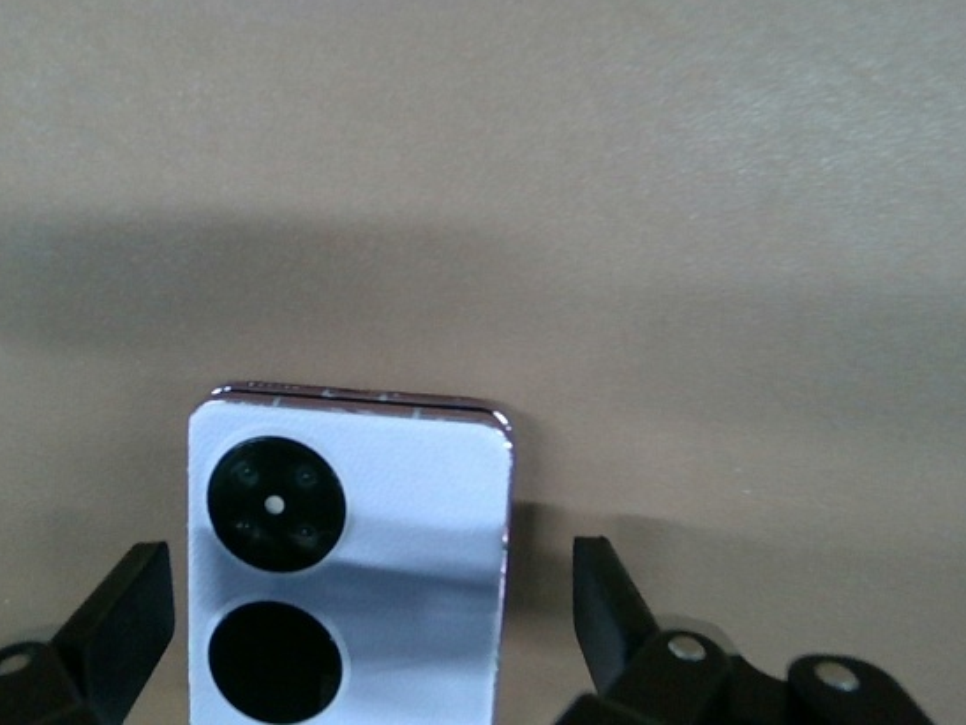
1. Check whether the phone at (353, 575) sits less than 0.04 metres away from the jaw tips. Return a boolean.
True
